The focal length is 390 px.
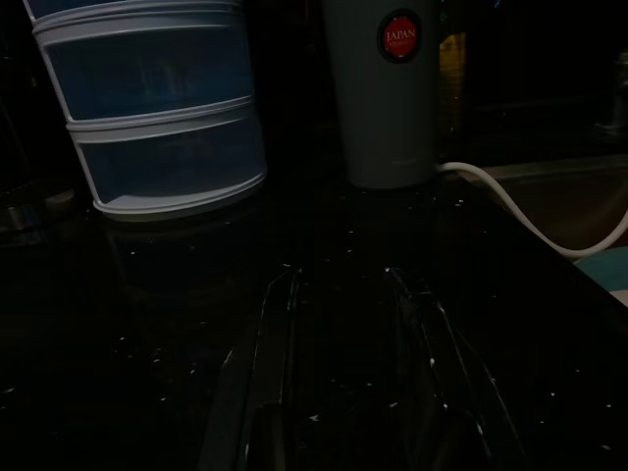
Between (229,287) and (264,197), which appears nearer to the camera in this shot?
(229,287)

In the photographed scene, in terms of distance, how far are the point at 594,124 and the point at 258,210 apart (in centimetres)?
49.3

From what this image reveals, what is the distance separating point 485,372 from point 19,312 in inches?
13.85

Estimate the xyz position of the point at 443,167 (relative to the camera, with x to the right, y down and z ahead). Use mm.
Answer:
(151, -84, 463)

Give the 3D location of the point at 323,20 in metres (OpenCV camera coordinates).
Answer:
(0.007, -0.226, 0.401)

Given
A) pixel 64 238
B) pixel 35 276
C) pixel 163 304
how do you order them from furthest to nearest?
pixel 64 238, pixel 35 276, pixel 163 304

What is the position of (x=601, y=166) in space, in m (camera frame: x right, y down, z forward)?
(0.359, -0.090, 0.485)

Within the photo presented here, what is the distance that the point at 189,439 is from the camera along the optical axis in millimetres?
183

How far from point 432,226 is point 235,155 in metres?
0.24

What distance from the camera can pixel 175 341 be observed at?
0.815 feet

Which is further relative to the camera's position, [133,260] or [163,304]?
[133,260]

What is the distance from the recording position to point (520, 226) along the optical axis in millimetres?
339

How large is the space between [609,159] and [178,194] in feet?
1.77

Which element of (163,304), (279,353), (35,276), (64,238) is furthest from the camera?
(64,238)

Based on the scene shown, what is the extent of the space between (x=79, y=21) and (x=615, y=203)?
63.8cm

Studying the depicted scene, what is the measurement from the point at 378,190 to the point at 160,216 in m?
0.25

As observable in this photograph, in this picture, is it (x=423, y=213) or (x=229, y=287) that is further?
(x=423, y=213)

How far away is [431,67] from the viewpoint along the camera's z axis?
15.41 inches

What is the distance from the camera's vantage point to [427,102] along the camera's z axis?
404mm

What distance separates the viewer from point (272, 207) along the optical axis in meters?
0.44

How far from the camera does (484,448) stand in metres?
0.06

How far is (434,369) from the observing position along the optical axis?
0.07 meters

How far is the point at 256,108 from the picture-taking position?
1.573 feet
